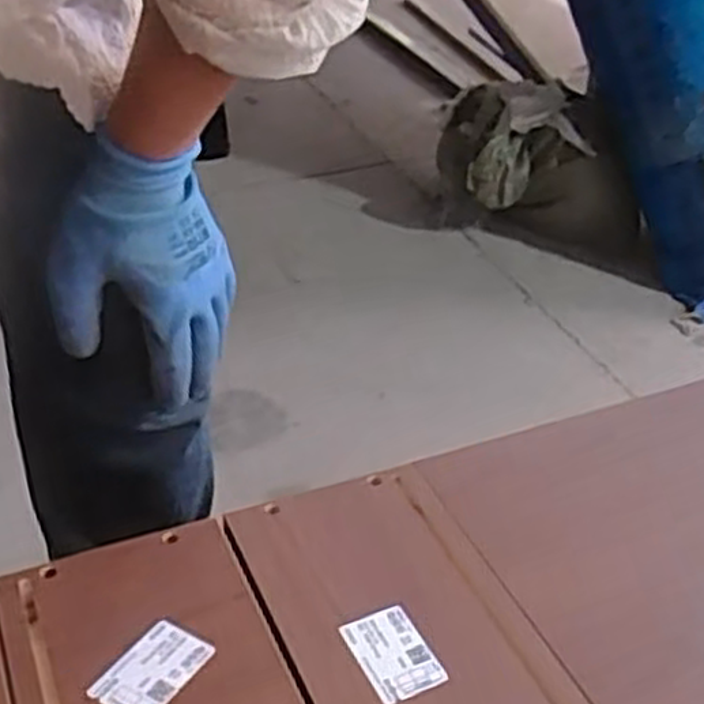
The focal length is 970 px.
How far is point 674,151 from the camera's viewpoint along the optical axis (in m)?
1.605

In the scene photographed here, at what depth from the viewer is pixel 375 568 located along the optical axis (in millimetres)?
599

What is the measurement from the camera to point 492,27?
234.6cm

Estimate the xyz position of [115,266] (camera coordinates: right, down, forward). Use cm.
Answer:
(-14.0, -5.0, 59.3)

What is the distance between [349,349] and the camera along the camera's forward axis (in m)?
1.494

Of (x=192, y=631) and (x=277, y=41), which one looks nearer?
(x=277, y=41)

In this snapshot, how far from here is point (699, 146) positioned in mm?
1585

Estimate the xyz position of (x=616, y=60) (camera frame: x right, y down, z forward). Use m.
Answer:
(0.444, -0.487, 1.623)

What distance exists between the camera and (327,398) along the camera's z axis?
138.1 cm

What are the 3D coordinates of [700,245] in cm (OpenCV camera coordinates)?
(58.2, -17.7, 159.3)

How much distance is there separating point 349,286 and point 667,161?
0.580 metres

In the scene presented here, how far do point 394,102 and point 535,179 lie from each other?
0.634 meters

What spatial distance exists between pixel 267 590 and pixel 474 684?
13.8 centimetres

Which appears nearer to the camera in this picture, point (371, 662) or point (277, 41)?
point (277, 41)

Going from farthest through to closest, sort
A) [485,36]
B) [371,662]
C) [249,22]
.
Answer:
[485,36], [371,662], [249,22]

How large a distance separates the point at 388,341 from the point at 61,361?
37.44 inches

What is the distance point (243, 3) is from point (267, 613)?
13.16 inches

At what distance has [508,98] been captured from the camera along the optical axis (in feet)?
5.924

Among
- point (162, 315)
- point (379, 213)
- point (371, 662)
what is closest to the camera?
point (371, 662)

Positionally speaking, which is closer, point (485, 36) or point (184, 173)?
point (184, 173)

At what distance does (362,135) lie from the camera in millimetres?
2190

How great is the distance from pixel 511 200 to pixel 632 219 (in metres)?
0.220

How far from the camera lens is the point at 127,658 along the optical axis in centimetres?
54.5
